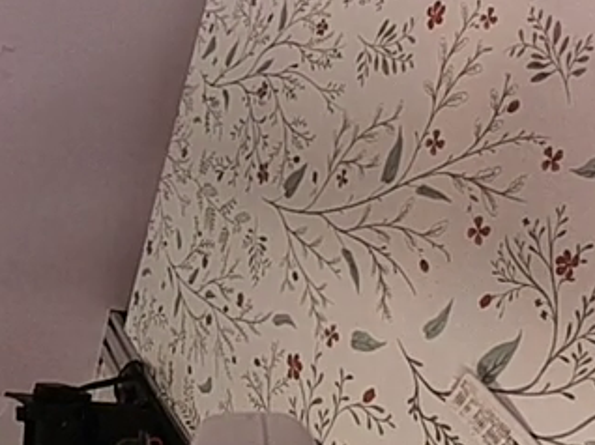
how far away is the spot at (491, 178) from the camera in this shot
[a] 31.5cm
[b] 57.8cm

[a]

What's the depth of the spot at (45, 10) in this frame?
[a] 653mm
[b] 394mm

[a]

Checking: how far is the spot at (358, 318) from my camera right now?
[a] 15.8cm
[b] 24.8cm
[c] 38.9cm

[c]

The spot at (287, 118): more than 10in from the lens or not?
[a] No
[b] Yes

[b]

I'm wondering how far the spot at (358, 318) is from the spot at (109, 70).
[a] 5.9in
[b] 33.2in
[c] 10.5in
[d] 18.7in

[d]

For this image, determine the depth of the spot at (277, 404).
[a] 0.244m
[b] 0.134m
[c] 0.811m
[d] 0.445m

[d]

